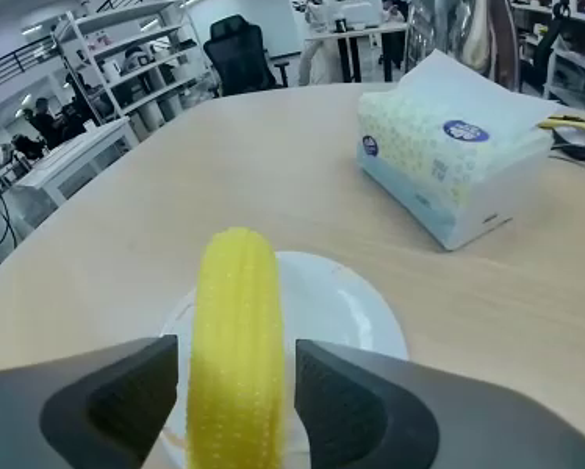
i need the depth for the point at 438,216
Answer in millimeters. Answer in JSON. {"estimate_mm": 157}
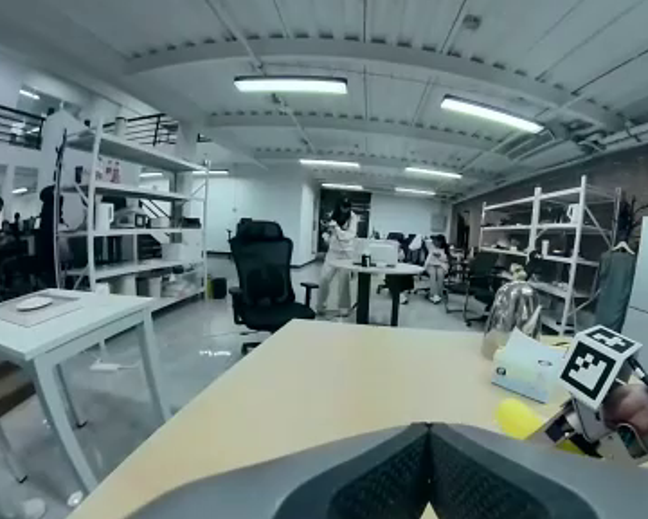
i need the depth for the point at 245,300
Answer in millimeters. Answer in JSON. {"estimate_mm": 2279}
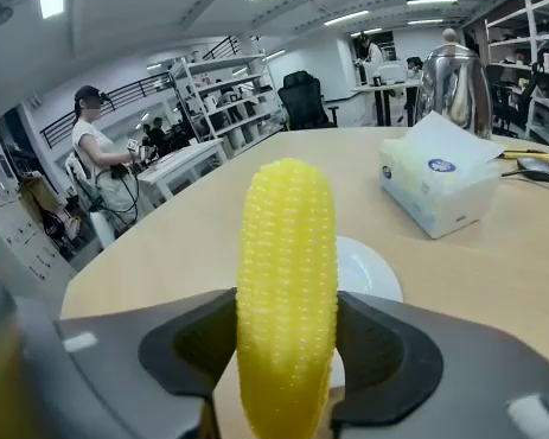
i need the depth for the point at 219,93
Answer in millimeters. Answer in JSON. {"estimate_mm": 3097}
